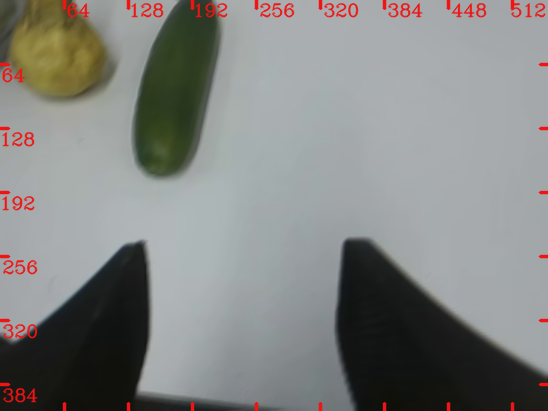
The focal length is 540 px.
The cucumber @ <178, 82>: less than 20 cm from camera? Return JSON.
{"estimate": false}

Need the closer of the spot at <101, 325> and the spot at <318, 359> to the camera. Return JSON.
{"estimate": "spot at <101, 325>"}

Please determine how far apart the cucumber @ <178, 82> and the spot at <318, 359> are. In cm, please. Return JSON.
{"estimate_cm": 21.0}

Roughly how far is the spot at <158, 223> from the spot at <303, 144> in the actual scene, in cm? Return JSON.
{"estimate_cm": 12.3}

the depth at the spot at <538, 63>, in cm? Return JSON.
{"estimate_cm": 46.4}

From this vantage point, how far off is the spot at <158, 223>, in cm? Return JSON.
{"estimate_cm": 36.6}

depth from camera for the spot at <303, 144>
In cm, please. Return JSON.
{"estimate_cm": 40.6}

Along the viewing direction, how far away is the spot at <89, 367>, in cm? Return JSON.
{"estimate_cm": 7.8}

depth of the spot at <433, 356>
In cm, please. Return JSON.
{"estimate_cm": 7.8}

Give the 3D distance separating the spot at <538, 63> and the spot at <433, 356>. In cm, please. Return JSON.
{"estimate_cm": 45.8}

